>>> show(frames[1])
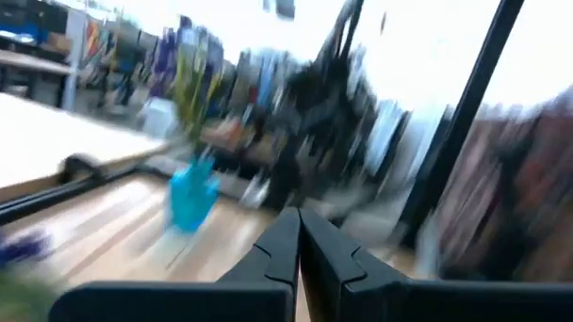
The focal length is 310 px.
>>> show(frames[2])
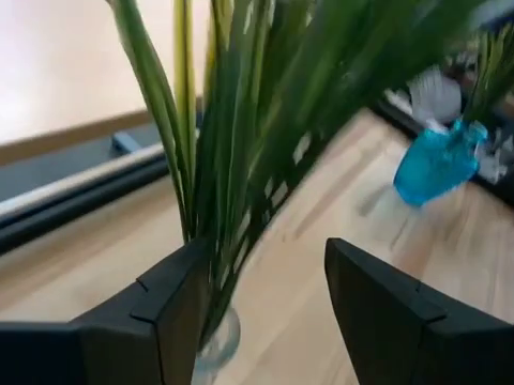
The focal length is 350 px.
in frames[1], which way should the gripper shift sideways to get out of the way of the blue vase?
right
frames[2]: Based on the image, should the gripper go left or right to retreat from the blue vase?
left
